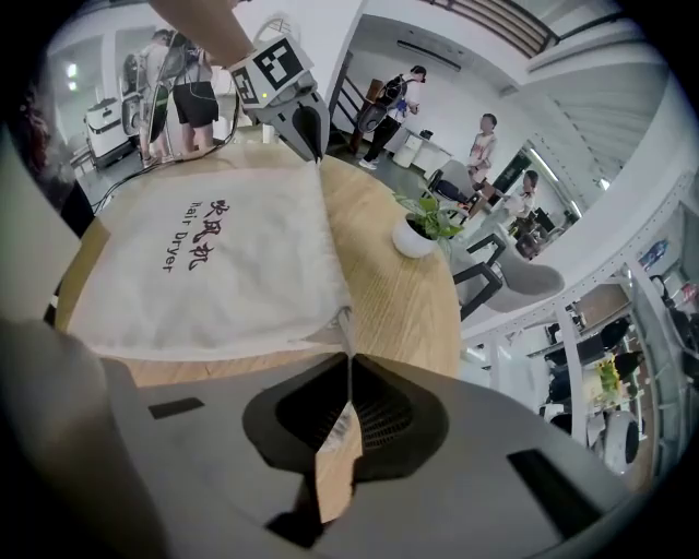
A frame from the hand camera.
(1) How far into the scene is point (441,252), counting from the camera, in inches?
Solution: Close to 10 in.
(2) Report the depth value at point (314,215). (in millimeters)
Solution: About 190 mm.
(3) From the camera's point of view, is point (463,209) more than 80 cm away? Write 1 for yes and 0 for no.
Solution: 1
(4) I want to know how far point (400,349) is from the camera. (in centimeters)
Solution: Its depth is about 15 cm.
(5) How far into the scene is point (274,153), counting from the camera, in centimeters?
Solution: Looks like 30 cm.
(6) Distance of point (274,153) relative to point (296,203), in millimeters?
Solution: Roughly 219 mm in a straight line.
